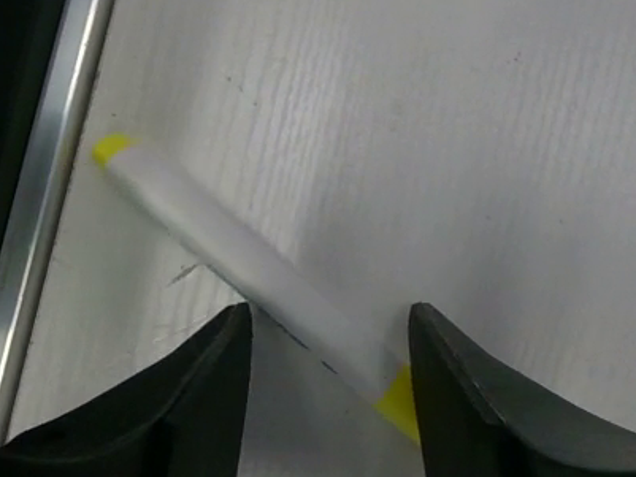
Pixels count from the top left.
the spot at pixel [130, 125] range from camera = 6 in
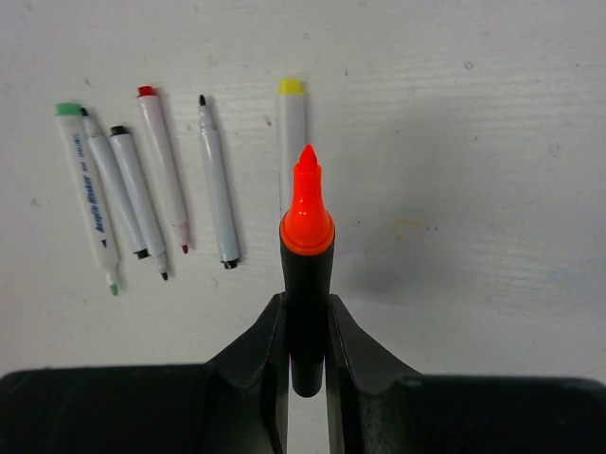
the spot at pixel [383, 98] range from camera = 6 in
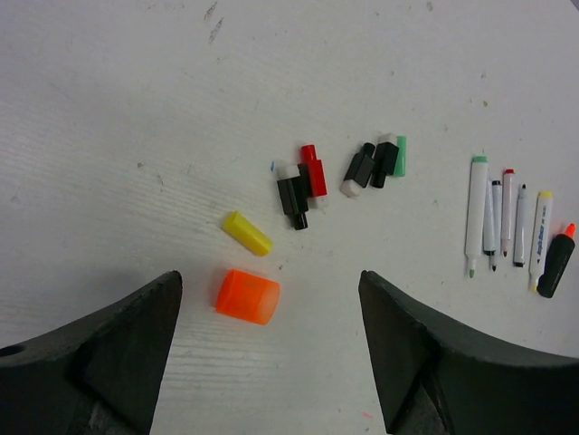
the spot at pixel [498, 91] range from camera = 14 in
